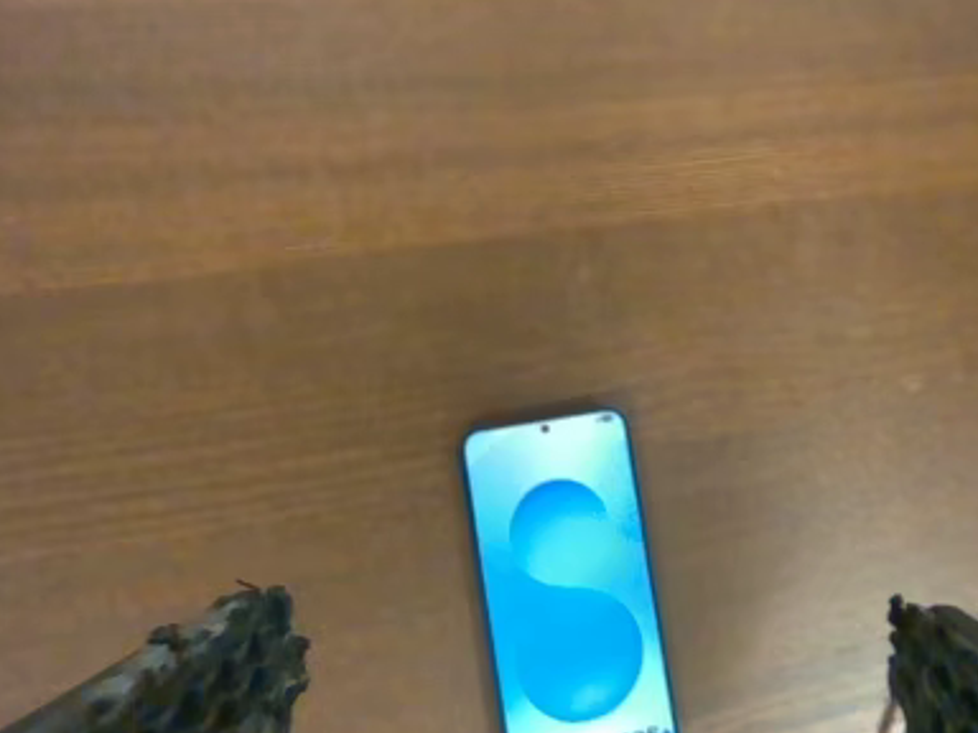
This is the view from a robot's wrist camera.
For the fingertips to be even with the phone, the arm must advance 18.8 cm.
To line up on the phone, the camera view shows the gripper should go down.
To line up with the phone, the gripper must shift left.
